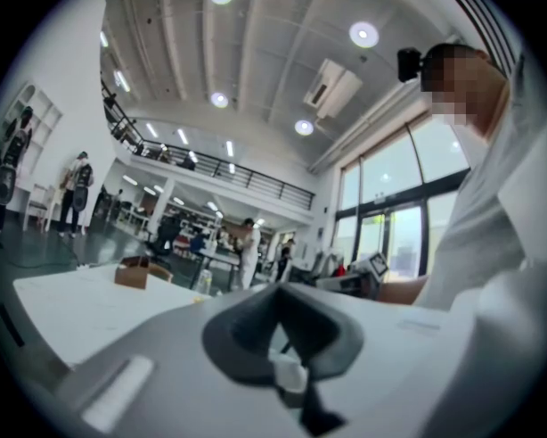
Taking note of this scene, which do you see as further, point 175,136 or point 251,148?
point 175,136

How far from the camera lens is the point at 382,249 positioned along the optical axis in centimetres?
211.5

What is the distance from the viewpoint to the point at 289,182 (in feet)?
16.22

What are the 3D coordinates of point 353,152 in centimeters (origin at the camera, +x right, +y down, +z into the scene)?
(235.3, -196.2, 339.0)

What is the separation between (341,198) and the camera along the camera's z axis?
392.8cm

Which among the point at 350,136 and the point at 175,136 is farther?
the point at 175,136

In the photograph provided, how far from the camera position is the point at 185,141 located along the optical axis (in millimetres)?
6242

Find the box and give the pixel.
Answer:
[137,271]

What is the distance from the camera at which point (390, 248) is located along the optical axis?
198.9cm

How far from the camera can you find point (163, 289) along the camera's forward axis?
54.1 cm

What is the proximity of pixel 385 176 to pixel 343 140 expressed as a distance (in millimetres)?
1638

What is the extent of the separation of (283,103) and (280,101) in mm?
157

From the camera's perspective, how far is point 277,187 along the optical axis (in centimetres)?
484.0

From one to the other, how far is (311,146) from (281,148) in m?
1.38

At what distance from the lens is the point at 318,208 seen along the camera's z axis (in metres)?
4.48

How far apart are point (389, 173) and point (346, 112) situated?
2.40 meters

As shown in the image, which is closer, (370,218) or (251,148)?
(370,218)

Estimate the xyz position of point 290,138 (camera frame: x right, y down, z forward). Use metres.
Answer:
(0.717, -3.367, 5.108)
